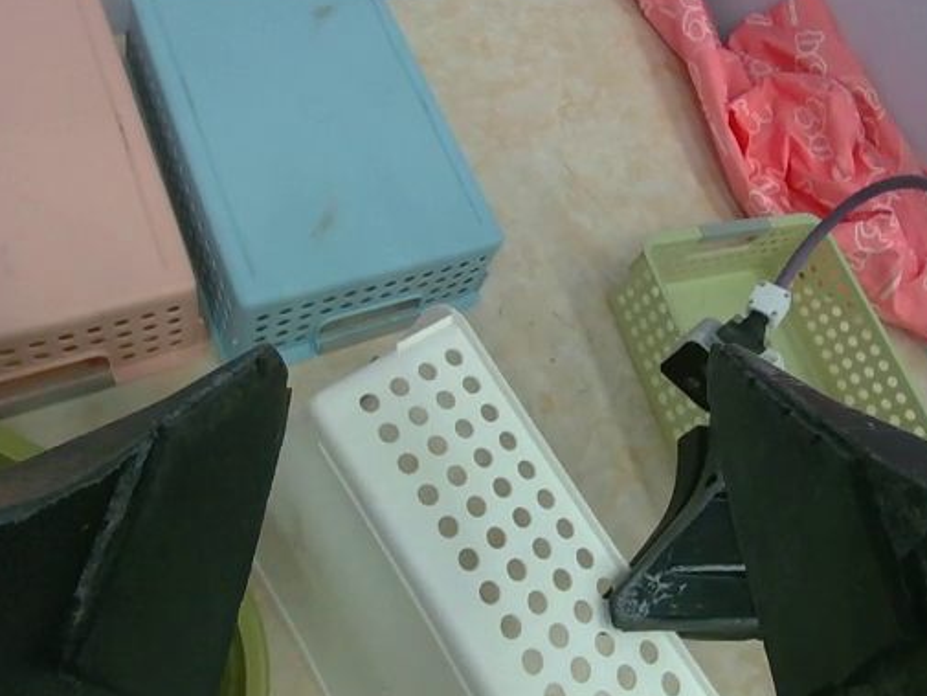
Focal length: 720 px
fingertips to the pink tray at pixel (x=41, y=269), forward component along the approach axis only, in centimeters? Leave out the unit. 17.3
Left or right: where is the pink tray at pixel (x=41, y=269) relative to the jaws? left
